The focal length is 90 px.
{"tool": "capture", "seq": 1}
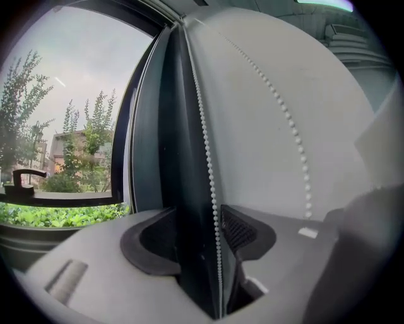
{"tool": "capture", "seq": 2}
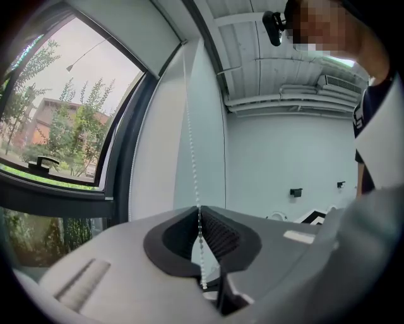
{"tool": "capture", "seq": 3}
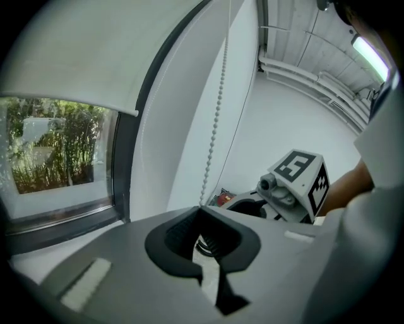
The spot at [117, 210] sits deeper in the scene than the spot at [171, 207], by twelve centimetres.
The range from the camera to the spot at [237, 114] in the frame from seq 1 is eleven centimetres.
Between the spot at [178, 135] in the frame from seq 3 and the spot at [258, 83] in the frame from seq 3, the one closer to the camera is the spot at [178, 135] in the frame from seq 3.
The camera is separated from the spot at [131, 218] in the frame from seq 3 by forty-two centimetres.
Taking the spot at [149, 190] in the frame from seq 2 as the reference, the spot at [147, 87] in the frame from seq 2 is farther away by fourteen centimetres.
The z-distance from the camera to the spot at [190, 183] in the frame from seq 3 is thirty-five centimetres.
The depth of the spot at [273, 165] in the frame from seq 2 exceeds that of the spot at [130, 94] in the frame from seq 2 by one hundred one centimetres.
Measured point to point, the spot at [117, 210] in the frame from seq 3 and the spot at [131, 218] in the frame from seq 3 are eleven centimetres apart.
